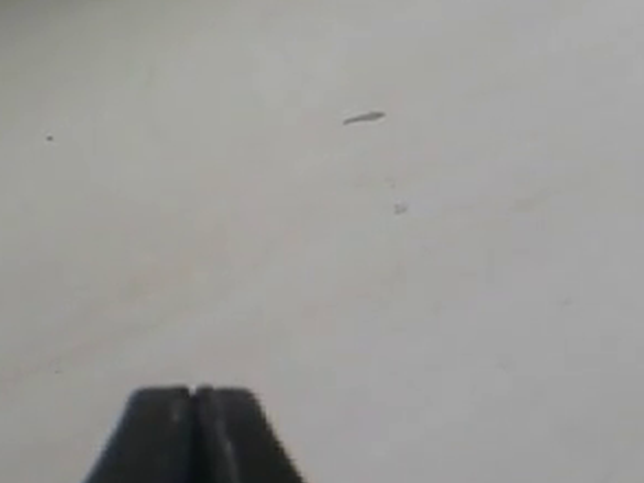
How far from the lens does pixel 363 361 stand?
1.187 ft

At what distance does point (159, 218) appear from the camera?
34.7 cm

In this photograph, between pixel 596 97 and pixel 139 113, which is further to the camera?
pixel 596 97

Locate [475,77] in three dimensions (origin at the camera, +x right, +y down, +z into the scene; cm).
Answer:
(5.1, -5.4, 36.5)

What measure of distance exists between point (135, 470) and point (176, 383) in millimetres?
259

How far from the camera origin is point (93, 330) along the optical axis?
1.132 feet

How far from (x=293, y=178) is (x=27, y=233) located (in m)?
0.088

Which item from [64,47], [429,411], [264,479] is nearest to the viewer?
[264,479]

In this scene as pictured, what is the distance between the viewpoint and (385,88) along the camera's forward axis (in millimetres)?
359

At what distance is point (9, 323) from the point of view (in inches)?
13.39

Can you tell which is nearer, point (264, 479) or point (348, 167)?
point (264, 479)

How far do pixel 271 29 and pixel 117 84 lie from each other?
54mm

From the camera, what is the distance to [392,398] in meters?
0.364

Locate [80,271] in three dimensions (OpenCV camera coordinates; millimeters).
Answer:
(-78, 10, 343)

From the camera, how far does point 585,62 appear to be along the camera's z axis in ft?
1.220

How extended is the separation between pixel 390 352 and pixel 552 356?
0.178 ft

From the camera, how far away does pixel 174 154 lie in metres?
0.348

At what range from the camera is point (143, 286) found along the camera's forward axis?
347mm

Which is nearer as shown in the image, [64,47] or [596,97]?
[64,47]

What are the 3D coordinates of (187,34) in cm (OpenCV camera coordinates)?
(-4.3, -6.8, 34.7)

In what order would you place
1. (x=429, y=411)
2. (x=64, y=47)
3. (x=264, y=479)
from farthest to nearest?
1. (x=429, y=411)
2. (x=64, y=47)
3. (x=264, y=479)

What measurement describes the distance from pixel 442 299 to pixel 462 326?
0.036 ft
